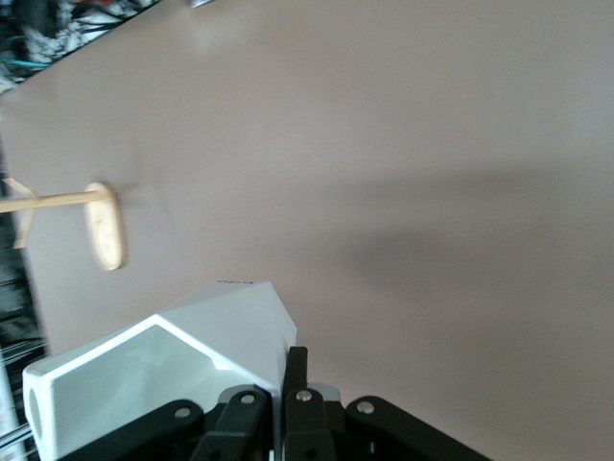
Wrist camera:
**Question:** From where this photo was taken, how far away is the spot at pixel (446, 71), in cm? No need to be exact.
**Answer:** 38 centimetres

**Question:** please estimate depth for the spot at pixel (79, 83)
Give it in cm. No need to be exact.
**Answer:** 89 centimetres

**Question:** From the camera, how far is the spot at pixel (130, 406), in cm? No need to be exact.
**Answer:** 16 centimetres

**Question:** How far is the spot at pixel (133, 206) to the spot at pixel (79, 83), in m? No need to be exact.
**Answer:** 0.34 metres

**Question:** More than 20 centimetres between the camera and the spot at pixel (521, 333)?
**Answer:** yes

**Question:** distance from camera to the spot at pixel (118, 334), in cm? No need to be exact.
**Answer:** 16 centimetres

